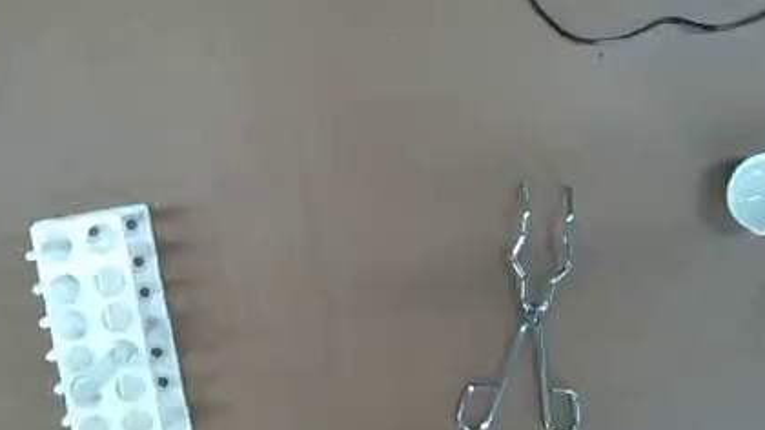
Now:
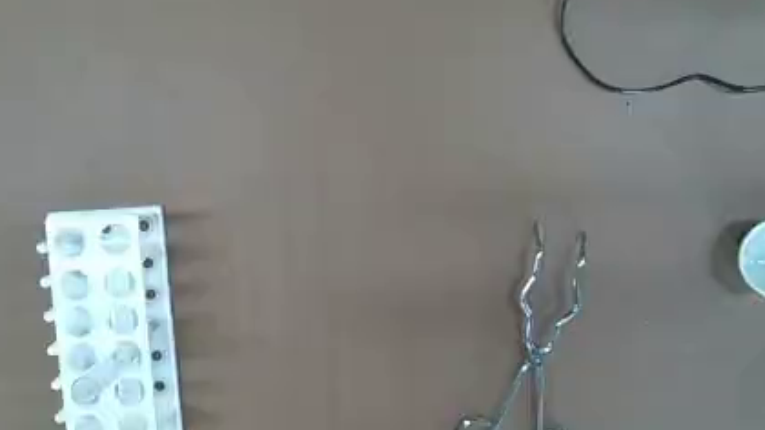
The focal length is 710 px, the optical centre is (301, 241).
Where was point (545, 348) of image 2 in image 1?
[542, 307]
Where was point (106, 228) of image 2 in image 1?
[92, 230]
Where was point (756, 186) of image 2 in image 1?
[739, 124]
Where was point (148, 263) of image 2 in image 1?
[139, 261]
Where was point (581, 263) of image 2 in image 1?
[570, 218]
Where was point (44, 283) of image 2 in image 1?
[36, 290]
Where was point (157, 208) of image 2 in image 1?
[143, 206]
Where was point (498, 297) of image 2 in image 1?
[489, 264]
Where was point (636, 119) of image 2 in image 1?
[611, 69]
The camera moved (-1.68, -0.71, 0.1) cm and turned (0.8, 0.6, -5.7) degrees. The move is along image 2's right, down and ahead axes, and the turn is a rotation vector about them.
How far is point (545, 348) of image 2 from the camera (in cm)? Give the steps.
Same point in image 1: (542, 307)
Lens distortion: small
With the camera's turn undone = (542, 307) rotated by (-0.8, -0.6, 5.7) degrees = (526, 340)
Parallax in x = 526 - 545 = -19 px
Pixels from centre = 526 - 301 = 225 px
Depth = (focal length · move right - pixels from centre · move ahead) / parallax = (710 · (-1.68) - 225 · 0.1) / (-19) = (-1192.8 - 22.5) / (-19) = -1215.3 / (-19) = 64.0 cm
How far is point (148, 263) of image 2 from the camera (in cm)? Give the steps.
Same point in image 1: (139, 261)
Lens distortion: small
With the camera's turn undone = (139, 261) rotated by (-0.8, -0.6, 5.7) degrees = (129, 254)
Parallax in x = 129 - 148 = -19 px
Pixels from centre = 129 - 301 = -172 px
Depth = (focal length · move right - pixels from centre · move ahead) / parallax = (710 · (-1.68) - (-172) · 0.1) / (-19) = (-1192.8 - (-17.2)) / (-19) = -1175.6 / (-19) = 61.9 cm
